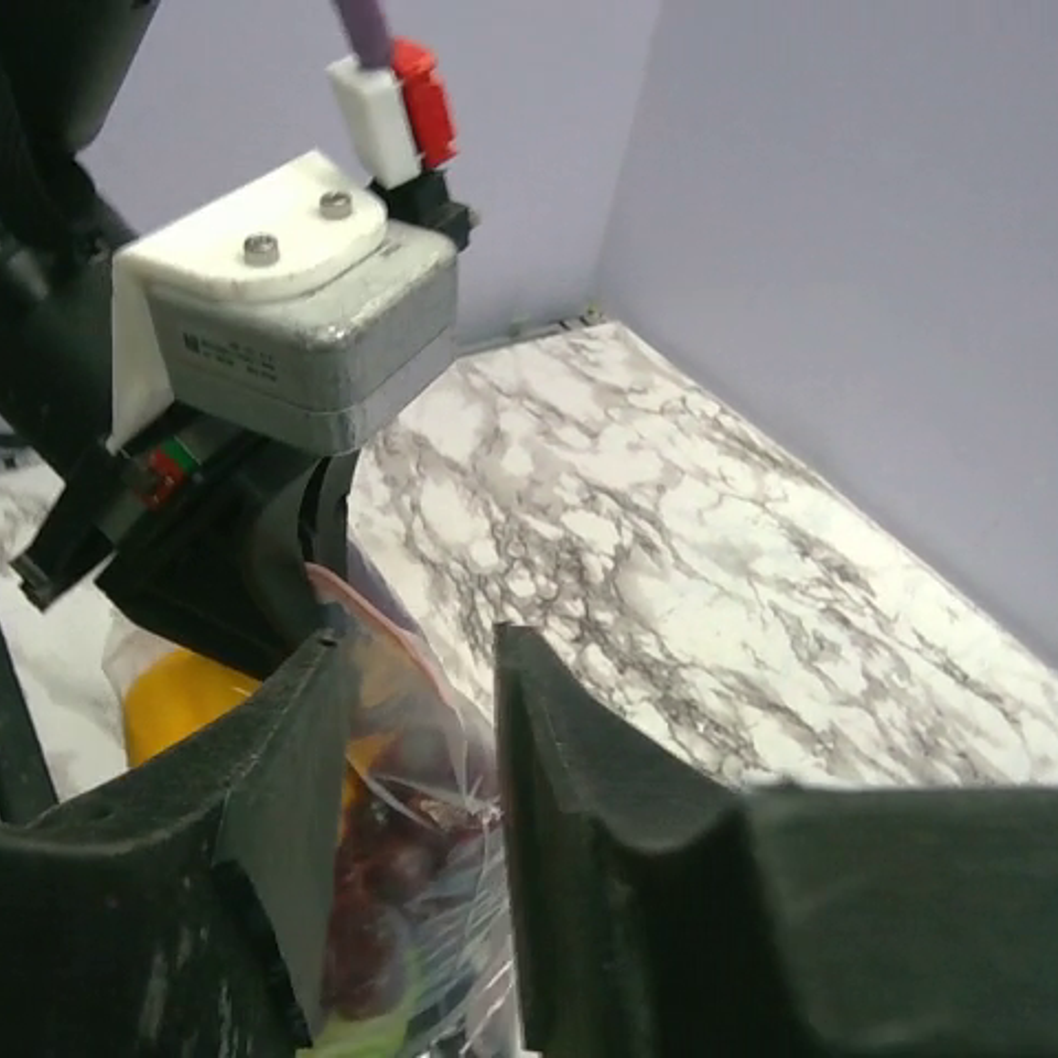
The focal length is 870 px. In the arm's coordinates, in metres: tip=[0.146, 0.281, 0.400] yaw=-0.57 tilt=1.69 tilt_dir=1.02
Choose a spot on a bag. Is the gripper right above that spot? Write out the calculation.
Bag: at (419, 926)
Spot straight below the gripper: (379, 983)
Gap right in the picture ~ 0.011 m
Gap up in the picture ~ 0.014 m
Picture right, in the arm's axes = (cos(yaw), sin(yaw)) = (cos(-0.57), sin(-0.57)) = (0.842, -0.540)
Picture up, in the arm's axes = (-sin(yaw), cos(yaw)) = (0.540, 0.842)
Move = gap right * picture right + gap up * picture up = 0.011 * (0.842, -0.540) + 0.014 * (0.540, 0.842) = (0.017, 0.006) m
Target = tip + move = (0.146, 0.281) + (0.017, 0.006) = (0.163, 0.287) m
Length of the move = sqrt(0.017**2 + 0.006**2) = 0.018 m
Lined up (within 0.02 m)? 0.018 < 0.02, so yes
